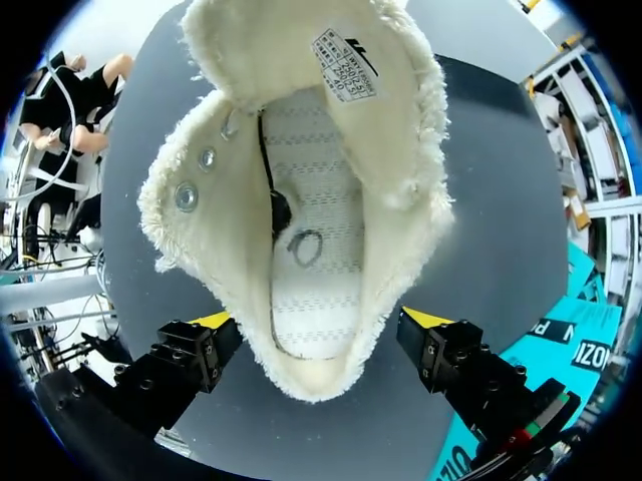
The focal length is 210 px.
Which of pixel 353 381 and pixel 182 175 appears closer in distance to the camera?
pixel 182 175

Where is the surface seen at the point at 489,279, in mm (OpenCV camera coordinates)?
(165, 41, 160)

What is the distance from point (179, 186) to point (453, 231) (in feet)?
0.628

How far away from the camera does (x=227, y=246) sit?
0.089 meters

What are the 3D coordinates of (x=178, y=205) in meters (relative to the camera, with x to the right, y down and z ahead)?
(-0.051, -0.011, 0.062)

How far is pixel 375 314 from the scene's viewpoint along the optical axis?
8.8cm

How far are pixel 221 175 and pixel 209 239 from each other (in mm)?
28

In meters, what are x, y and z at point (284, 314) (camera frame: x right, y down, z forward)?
(-0.026, 0.053, 0.140)

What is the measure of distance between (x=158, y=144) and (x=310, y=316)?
0.209 metres

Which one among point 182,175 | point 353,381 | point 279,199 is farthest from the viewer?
point 279,199

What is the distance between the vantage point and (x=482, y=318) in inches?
6.24

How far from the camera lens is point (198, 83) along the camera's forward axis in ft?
0.486

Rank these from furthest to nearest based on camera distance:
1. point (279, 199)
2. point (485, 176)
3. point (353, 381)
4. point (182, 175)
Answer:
point (485, 176) → point (279, 199) → point (353, 381) → point (182, 175)

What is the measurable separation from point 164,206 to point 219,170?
3.2 centimetres

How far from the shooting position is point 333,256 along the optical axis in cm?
14.2

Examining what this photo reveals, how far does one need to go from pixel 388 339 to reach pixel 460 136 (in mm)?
202

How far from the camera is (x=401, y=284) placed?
2.85 inches

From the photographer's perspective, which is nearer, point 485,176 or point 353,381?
point 353,381

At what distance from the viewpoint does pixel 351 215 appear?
0.470 feet

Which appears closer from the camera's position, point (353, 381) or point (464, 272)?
point (353, 381)

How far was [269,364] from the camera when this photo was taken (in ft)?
0.334

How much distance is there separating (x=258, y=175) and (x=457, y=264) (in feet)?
0.569

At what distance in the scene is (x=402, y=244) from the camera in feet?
0.224
